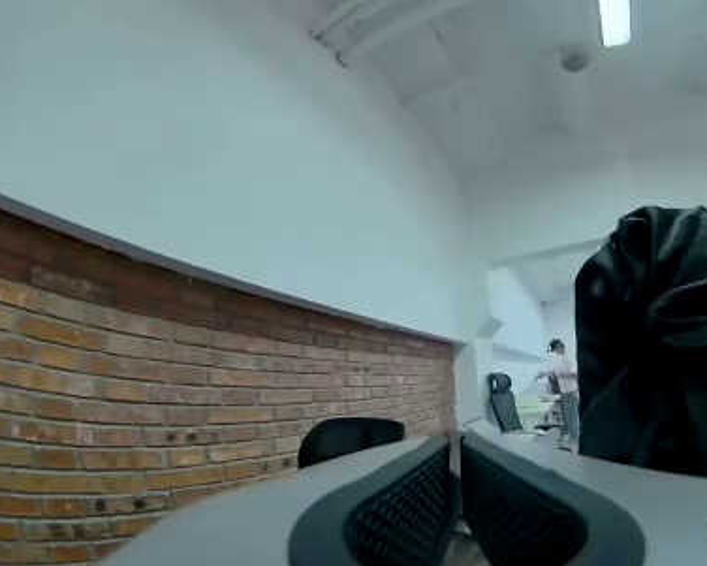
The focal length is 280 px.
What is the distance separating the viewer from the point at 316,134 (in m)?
1.240

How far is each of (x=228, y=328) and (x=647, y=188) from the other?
2.903 meters

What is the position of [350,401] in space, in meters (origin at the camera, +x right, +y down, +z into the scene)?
(-0.031, 0.535, 1.260)

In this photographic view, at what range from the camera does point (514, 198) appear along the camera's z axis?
2201mm

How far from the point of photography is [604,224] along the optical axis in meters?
1.637

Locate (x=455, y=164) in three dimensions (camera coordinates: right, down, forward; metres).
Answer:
(0.911, -1.146, 2.468)

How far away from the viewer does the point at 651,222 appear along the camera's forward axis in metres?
0.140

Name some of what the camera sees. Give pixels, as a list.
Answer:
- garment [681,367]

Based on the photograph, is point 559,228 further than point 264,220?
Yes

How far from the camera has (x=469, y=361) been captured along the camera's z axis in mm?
2010

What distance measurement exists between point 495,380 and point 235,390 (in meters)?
1.895

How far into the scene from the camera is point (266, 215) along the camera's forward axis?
0.999 meters

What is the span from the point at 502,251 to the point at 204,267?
214.2 centimetres

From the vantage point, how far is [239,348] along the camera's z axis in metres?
0.967

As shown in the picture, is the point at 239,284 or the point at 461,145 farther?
the point at 461,145

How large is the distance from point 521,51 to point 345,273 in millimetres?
1812

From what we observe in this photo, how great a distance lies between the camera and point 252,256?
3.082 feet

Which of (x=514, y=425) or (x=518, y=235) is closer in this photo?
(x=514, y=425)
